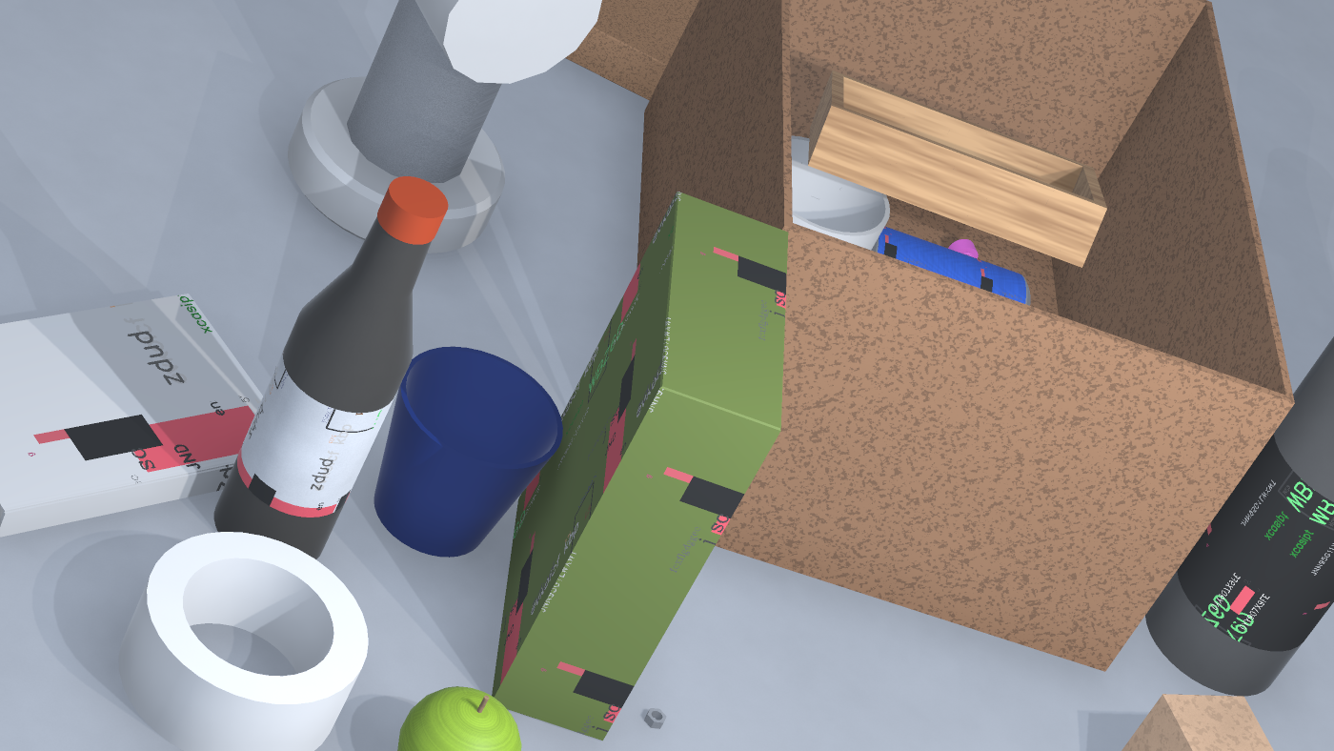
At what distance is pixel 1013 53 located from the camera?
6.691 ft

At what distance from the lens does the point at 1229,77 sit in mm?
2435

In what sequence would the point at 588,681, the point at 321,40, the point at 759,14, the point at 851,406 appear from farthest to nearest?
1. the point at 321,40
2. the point at 759,14
3. the point at 851,406
4. the point at 588,681

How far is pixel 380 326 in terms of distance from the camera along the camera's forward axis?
60.58 inches

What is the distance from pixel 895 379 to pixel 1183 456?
168 millimetres

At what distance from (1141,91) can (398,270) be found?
701 mm

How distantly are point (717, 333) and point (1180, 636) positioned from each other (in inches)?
18.19

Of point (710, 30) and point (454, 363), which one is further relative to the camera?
point (710, 30)

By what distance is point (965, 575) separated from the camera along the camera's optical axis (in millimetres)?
1791

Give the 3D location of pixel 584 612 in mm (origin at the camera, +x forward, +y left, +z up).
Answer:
(1575, 41, -118)

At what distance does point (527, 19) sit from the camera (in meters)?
1.778

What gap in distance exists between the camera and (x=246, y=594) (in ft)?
5.162

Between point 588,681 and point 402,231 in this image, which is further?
point 588,681

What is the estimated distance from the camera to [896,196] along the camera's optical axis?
6.081ft

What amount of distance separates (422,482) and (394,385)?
0.311 ft

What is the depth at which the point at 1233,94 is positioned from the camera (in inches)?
95.15

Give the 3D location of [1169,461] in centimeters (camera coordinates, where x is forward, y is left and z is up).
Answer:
(173.5, -27.5, -4.7)
